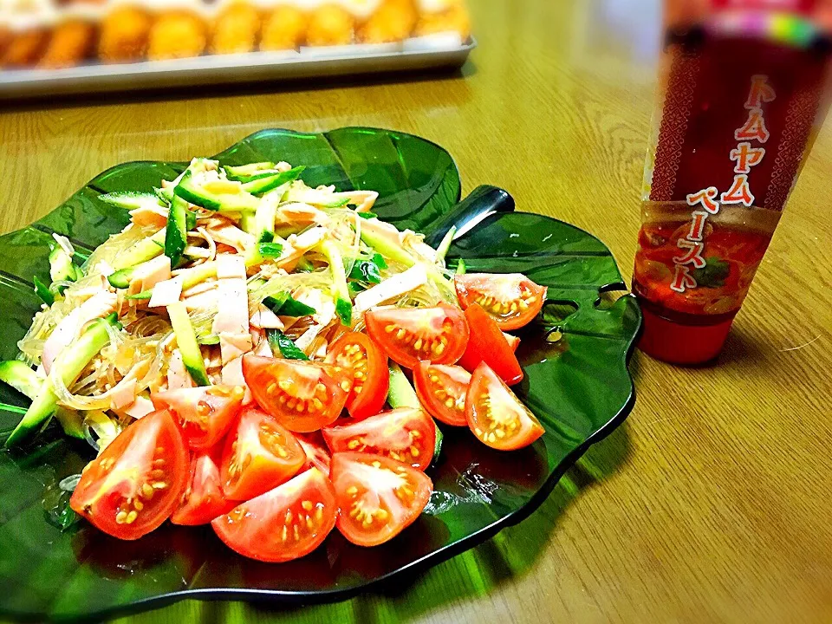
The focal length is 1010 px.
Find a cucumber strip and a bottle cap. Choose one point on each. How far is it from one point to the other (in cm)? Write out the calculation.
Cucumber strip: at (68, 375), depth: about 42.1 cm
Bottle cap: at (681, 339), depth: about 46.2 cm
Gap across the image: about 26.6 cm
Depth gap = 46.2 - 42.1 = 4.1 cm
Total distance = sqrt(gap across the image^2 + depth gap^2) = sqrt(26.6^2 + 4.1^2) = 26.9 cm
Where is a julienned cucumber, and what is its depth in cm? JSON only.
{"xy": [408, 400], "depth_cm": 42.3}
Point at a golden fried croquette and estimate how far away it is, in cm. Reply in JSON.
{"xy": [177, 35], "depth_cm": 74.2}
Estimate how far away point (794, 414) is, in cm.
44.8
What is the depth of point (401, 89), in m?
0.754
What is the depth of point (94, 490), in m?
0.374
